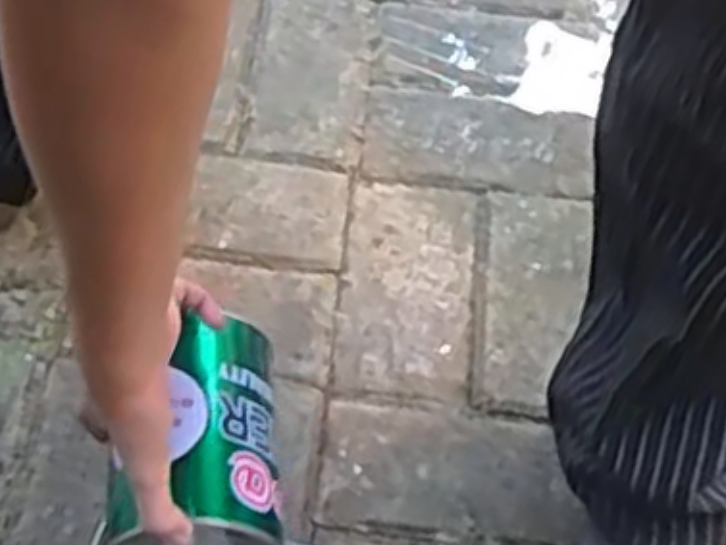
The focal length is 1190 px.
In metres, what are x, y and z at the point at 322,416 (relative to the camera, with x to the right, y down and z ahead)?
(-0.034, 0.110, 0.908)

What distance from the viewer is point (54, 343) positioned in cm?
90.7

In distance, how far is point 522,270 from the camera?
998 millimetres

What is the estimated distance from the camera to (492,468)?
899mm

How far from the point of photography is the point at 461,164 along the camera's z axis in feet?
3.472

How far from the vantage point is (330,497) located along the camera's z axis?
2.852 feet

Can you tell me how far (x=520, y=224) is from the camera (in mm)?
1028

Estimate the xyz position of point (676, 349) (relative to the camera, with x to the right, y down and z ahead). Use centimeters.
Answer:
(16.8, 4.3, 69.8)

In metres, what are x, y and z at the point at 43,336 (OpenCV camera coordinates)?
(-0.252, 0.050, 0.909)

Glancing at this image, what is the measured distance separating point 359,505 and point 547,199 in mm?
326

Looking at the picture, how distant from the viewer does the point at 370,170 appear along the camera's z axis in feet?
3.431

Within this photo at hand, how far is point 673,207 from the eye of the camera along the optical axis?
2.183 ft

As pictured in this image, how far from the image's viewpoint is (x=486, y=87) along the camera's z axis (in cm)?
111.0
